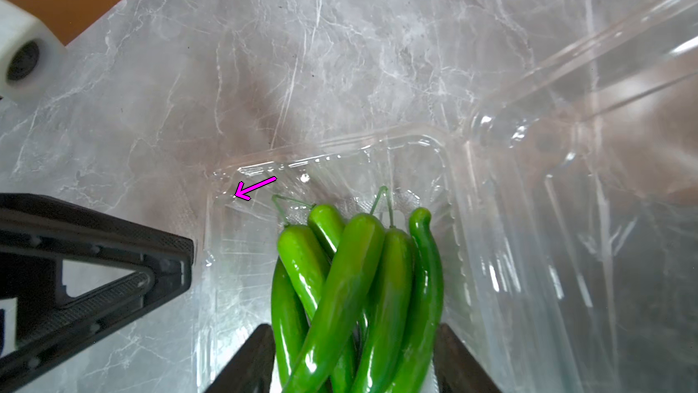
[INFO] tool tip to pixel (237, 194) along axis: 12 cm
